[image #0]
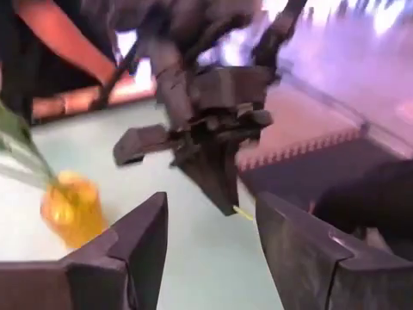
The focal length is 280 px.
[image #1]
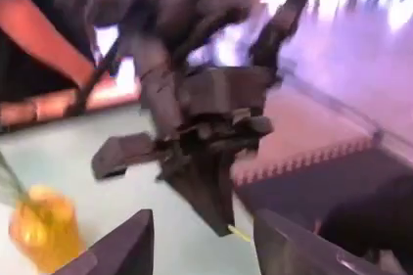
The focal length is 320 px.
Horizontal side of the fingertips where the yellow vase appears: left
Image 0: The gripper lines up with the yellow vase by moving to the left.
